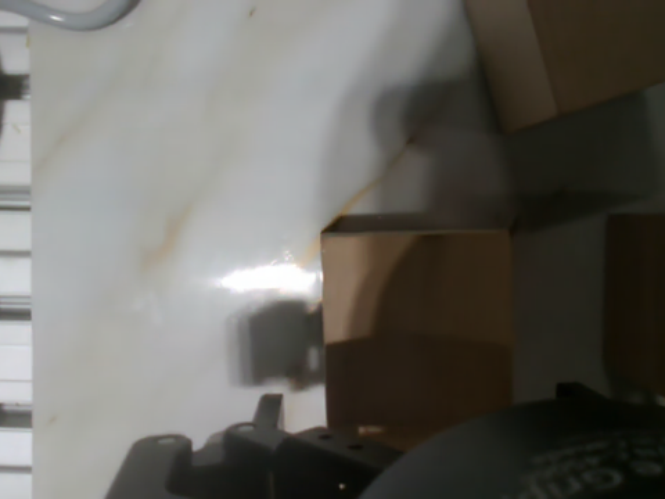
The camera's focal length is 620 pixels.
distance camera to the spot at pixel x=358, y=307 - 19.6 cm
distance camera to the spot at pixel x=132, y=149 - 25.0 cm
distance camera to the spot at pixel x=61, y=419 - 25.5 cm
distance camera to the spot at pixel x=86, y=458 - 25.6 cm
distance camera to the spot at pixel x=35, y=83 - 24.9 cm
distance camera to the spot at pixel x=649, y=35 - 19.2 cm
